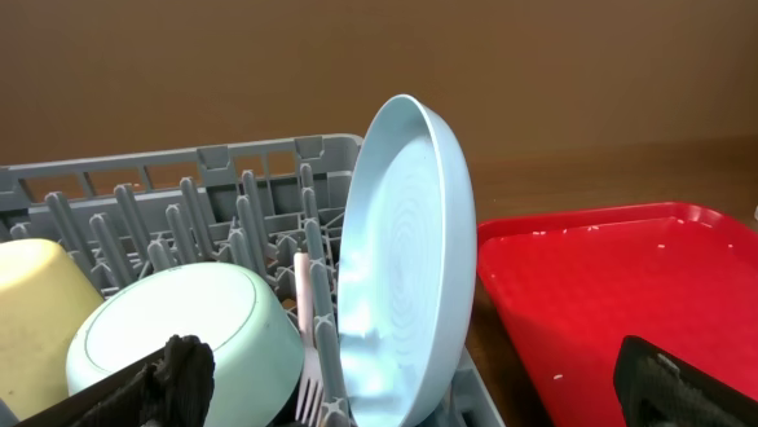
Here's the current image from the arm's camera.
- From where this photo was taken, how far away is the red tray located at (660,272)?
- 39.7 cm
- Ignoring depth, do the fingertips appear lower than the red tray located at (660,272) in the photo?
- yes
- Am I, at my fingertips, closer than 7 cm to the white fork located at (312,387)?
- no
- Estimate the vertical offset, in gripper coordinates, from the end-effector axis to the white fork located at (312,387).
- down: 12.2 cm
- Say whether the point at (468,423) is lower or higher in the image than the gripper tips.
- lower
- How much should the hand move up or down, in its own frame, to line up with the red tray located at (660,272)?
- down: 15.6 cm
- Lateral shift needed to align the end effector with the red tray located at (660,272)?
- right: 23.4 cm
